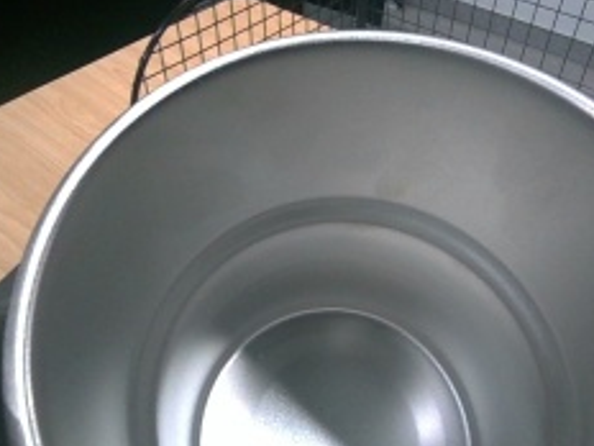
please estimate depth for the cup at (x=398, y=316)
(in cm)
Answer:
11.8cm.
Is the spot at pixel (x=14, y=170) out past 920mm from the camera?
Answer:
no
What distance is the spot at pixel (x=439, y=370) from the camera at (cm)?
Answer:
About 11.4cm from the camera.
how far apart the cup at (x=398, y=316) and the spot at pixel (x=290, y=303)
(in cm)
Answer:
Just about 2.3cm.
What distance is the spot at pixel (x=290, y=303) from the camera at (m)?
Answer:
Somewhere near 0.118m.
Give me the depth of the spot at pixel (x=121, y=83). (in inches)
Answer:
Approximately 20.5in.
